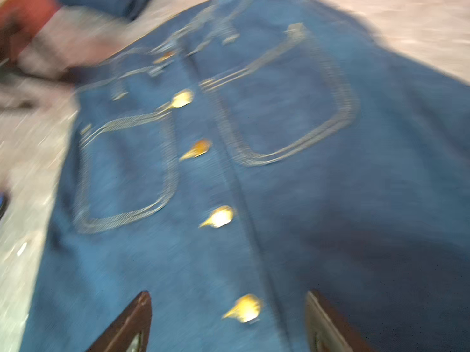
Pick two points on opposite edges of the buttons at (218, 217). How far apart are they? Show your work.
Real size ≈ 3.4 cm
Endpoints: (200, 227), (234, 210)
Size in pixels = √((234 - 200)² + (227 - 210)²) = 38 px
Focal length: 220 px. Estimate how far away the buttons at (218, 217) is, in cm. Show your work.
Distance = focal length × real size / size in pixels = 220 × 3.4 / 38 = 19.7 cm
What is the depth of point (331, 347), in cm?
6.6
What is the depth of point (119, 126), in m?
0.27
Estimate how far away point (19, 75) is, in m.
0.22
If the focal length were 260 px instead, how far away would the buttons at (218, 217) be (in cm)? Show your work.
Distance = focal length × real size / size in pixels = 260 × 3.4 / 38 = 23.3 cm
